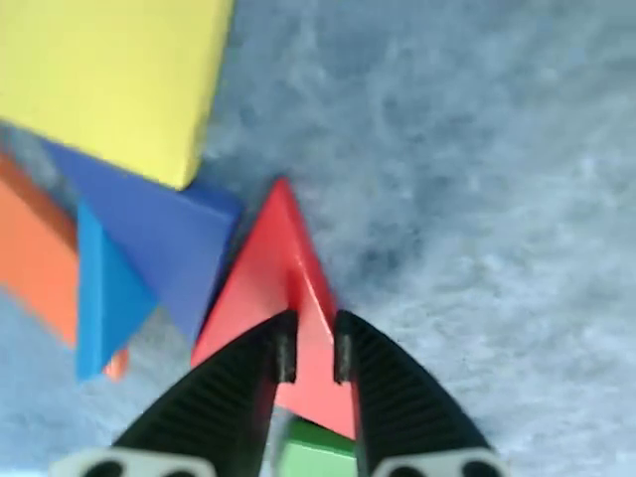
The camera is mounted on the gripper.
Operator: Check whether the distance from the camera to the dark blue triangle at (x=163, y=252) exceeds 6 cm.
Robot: Yes.
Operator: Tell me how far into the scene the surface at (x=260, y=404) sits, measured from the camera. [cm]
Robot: 9.5 cm.
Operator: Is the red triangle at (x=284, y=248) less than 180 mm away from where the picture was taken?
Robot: Yes.
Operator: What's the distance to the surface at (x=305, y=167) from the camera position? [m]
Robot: 0.093 m.
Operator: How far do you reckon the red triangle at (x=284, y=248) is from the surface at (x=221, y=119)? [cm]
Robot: 3.0 cm.
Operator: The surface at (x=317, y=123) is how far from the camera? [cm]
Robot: 8.7 cm.
